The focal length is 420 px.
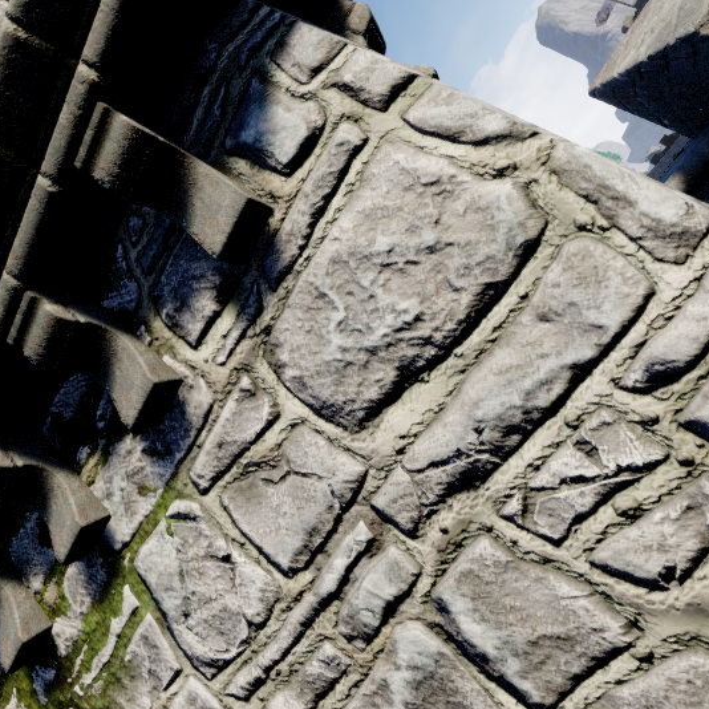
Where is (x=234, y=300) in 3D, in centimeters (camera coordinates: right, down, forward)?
(-59, -27, 205)

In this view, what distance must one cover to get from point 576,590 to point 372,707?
3.48 feet

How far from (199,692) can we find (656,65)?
5010 mm

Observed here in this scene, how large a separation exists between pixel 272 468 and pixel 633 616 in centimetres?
148

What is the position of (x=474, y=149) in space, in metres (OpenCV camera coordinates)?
(0.46, -0.80, 1.65)

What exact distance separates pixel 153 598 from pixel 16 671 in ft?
5.08

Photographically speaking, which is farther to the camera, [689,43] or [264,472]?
[689,43]

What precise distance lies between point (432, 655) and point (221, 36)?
297 centimetres

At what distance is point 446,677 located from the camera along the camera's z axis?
5.93 feet

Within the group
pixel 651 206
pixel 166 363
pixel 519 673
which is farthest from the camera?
pixel 166 363

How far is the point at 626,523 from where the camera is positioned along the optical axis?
5.04ft

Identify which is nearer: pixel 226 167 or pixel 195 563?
pixel 226 167

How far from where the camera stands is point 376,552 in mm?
1878

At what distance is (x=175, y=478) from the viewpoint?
2.26 meters

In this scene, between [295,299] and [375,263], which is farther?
[295,299]

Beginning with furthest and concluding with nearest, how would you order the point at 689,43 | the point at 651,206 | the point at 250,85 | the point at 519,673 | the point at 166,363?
the point at 689,43 > the point at 166,363 > the point at 250,85 > the point at 519,673 > the point at 651,206

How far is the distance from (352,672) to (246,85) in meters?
2.74

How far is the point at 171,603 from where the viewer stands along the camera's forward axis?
2335 millimetres

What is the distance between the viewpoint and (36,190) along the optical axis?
1919 millimetres

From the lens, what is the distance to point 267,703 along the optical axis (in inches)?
84.5

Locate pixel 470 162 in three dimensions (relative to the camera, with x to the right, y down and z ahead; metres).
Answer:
(0.45, -0.75, 1.64)

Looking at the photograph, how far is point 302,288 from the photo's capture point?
6.28 feet

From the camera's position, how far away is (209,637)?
2.25m
